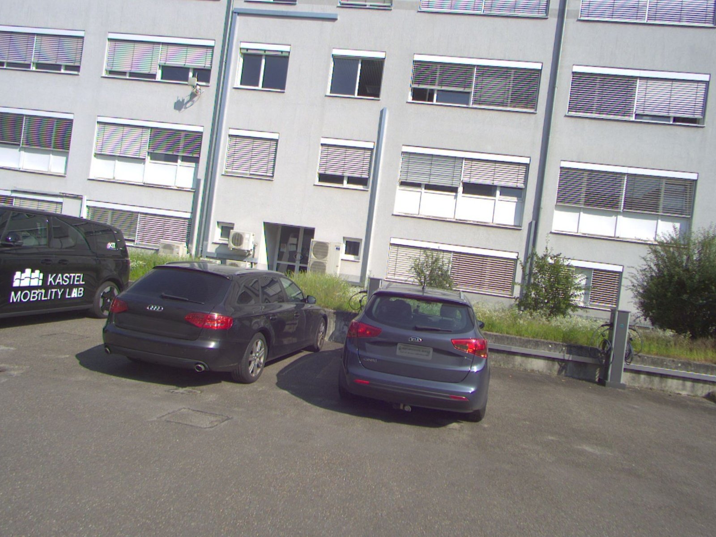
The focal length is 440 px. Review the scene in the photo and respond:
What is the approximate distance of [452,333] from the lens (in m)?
4.59

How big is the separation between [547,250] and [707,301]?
17.6ft

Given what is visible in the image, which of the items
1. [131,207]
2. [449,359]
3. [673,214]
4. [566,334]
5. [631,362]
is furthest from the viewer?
[131,207]

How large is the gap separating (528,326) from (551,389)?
2.31 metres

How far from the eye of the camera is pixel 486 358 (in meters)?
4.65

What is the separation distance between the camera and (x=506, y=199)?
48.5 feet

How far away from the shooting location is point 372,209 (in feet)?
49.8

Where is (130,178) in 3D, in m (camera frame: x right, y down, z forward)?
(-8.48, -3.22, 16.80)

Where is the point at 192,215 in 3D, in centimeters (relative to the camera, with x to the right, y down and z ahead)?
(-599, -183, 1623)

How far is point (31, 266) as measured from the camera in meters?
7.11

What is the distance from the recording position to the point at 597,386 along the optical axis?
27.5 feet

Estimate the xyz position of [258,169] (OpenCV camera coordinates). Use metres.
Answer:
(-3.54, -3.41, 15.97)

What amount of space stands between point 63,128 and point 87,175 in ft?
19.1

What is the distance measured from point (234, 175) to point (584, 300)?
12743 mm

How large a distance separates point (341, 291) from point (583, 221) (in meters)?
8.86

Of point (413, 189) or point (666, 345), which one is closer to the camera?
point (666, 345)

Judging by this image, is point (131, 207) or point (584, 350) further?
point (131, 207)

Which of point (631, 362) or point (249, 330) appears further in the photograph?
point (631, 362)

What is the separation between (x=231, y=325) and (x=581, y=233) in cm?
1288

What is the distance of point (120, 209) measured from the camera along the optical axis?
16.7 metres

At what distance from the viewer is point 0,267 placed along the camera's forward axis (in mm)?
6580

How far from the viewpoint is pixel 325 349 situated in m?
8.64

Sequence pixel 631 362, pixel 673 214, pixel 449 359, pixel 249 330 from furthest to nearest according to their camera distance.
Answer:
pixel 673 214 → pixel 631 362 → pixel 249 330 → pixel 449 359
